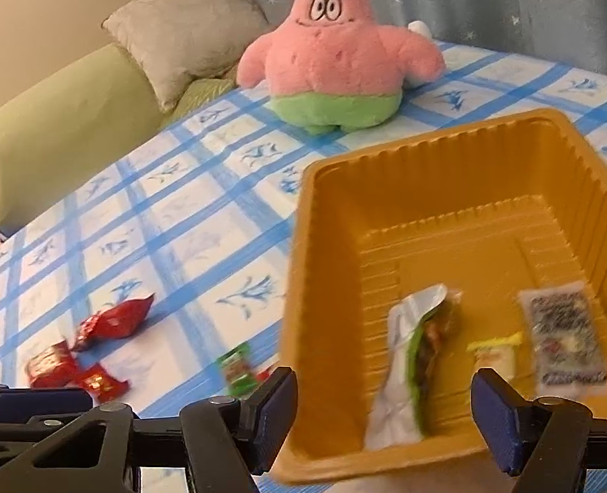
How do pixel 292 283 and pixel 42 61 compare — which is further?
pixel 42 61

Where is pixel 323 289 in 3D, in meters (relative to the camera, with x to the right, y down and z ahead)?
(0.013, 0.027, 0.312)

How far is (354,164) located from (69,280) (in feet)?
1.26

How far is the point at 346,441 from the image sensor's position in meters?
0.24

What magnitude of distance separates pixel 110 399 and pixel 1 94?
1.54m

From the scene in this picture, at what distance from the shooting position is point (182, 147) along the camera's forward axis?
746 mm

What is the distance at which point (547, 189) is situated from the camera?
1.162 feet

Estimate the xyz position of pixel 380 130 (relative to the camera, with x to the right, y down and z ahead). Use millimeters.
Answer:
(87, -135, 557)

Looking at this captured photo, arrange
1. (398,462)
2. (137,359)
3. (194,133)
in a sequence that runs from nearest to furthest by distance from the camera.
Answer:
(398,462), (137,359), (194,133)

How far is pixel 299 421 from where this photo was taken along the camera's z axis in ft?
0.73

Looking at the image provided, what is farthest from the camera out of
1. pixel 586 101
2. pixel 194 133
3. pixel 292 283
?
pixel 194 133

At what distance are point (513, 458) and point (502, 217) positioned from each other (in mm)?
308

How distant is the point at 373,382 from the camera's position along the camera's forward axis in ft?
0.96

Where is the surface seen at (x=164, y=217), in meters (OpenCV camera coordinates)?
(-0.170, -0.036, 0.587)

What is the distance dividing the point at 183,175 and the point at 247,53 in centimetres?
18.7

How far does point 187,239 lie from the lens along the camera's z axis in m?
0.52

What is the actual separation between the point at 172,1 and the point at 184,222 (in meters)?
1.14

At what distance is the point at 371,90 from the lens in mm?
515

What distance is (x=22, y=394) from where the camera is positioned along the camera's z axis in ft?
0.62

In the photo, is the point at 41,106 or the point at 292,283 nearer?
the point at 292,283

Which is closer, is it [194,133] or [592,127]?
[592,127]

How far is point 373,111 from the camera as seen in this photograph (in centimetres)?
53.7

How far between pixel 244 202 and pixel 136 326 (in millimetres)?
183
